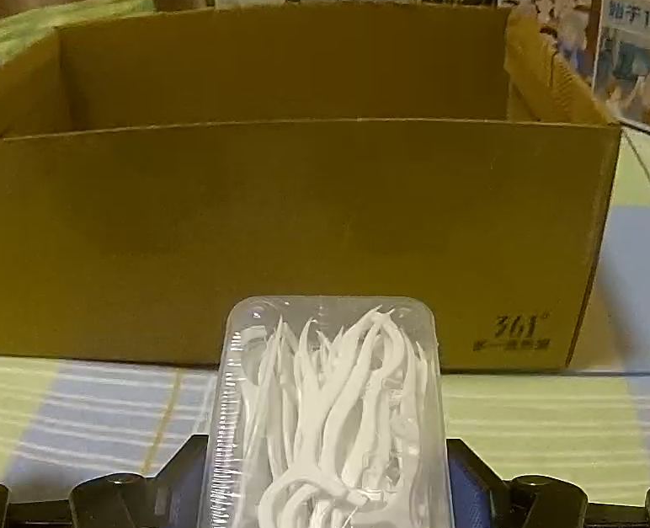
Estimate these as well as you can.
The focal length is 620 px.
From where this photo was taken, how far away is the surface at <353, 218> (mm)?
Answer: Roughly 250 mm from the viewpoint.
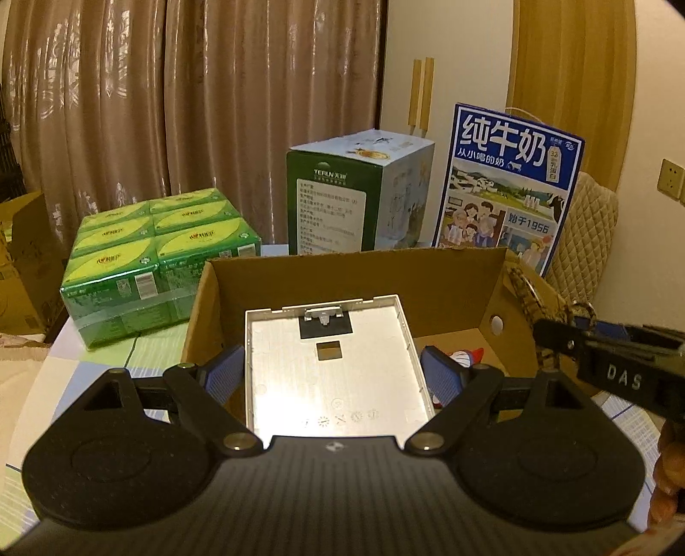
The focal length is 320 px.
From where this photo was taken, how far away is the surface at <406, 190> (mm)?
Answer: Roughly 426 mm from the viewpoint.
